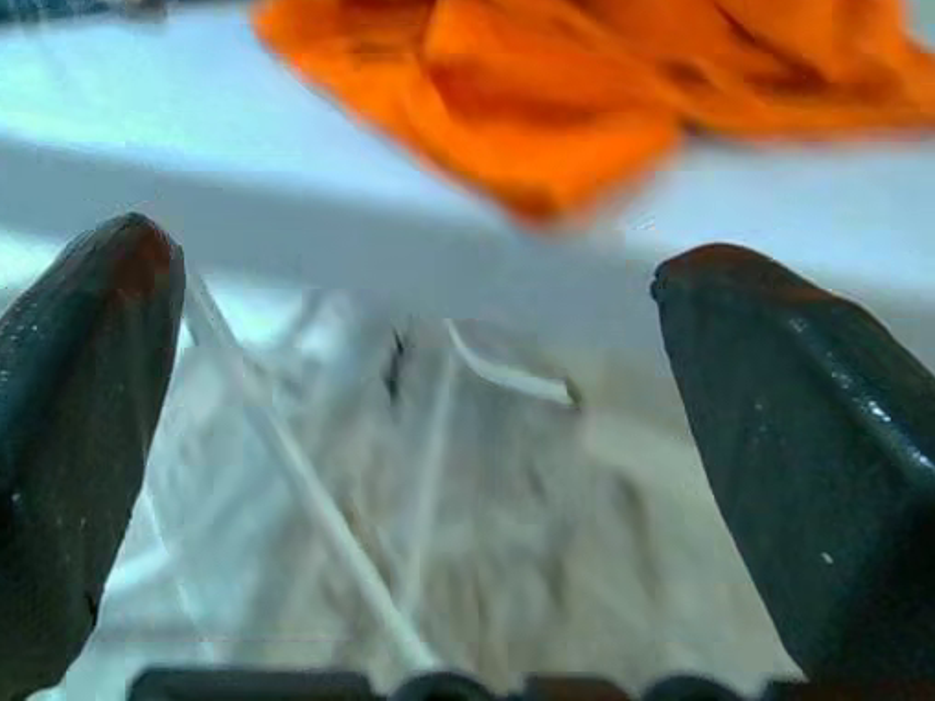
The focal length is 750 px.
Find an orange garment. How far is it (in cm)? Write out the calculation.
Pixel: (584, 22)
Opposite edges: (254, 21), (904, 21)
Size in the image = 904 - 254 = 650 px
Physical size ≈ 21.9 cm
Distance = focal length · physical size / size in the image = 750 · 21.9 / 650 = 25.3 cm
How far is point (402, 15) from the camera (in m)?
0.238
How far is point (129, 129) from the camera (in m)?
0.214
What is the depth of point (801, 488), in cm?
7.0
